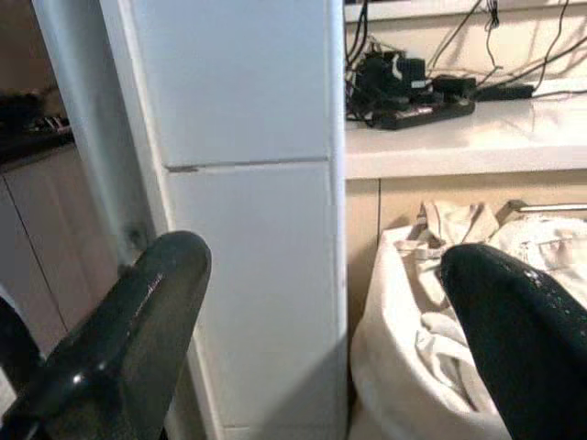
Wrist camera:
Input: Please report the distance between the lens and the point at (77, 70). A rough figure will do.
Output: 9 inches
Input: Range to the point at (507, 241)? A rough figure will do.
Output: 17 inches
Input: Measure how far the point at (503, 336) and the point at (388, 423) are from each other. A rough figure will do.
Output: 10 inches
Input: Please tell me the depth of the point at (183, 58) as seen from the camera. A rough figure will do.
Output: 10 inches
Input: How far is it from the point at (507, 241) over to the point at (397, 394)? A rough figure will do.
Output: 10 inches
